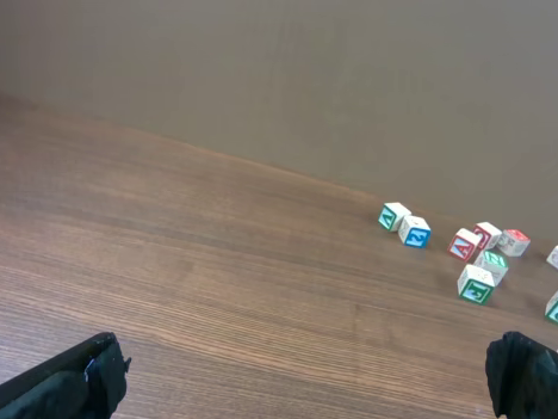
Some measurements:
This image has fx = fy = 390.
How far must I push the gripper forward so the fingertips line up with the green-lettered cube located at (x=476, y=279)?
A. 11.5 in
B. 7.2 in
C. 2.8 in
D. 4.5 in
A
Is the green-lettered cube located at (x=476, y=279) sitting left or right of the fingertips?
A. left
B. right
B
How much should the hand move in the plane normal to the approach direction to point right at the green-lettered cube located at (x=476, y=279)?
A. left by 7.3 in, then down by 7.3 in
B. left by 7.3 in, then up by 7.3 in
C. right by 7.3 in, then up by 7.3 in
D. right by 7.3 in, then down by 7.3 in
D
